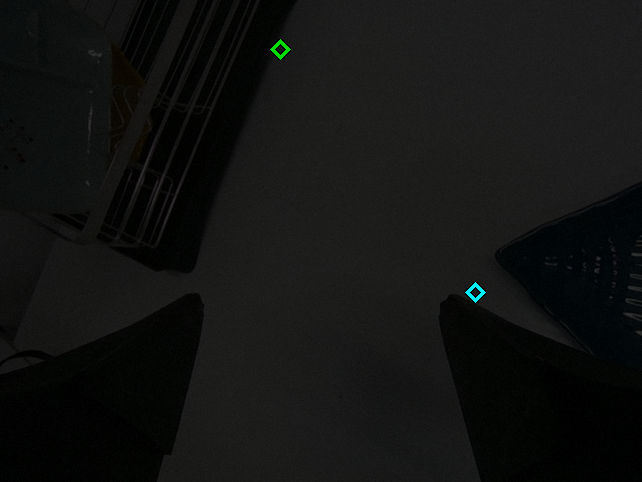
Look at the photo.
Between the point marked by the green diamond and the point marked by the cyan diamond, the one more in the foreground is the point marked by the cyan diamond.
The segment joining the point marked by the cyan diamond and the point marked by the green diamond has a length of 38 cm.
